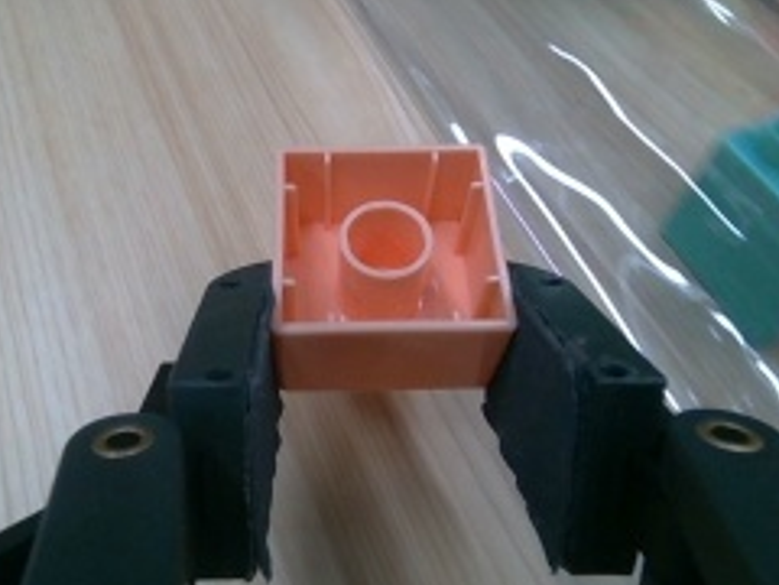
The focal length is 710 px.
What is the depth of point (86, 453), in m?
0.066
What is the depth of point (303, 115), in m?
0.168
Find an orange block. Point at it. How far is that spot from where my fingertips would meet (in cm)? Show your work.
Where the fingertips would meet: at (382, 324), depth ≈ 11.2 cm
Orange block: at (391, 277), depth ≈ 9.3 cm
Forward = object depth − fingertip depth = 9.3 − 11.2 = -1.9 cm
Right of the fingertips ≈ 0.0 cm
Down from the fingertips ≈ -0.8 cm
Straight-line distance = √(forward² + right² + down²) = √((-1.9)² + 0.0² + (-0.8)²) = 2.1 cm
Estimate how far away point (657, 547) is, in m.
0.070
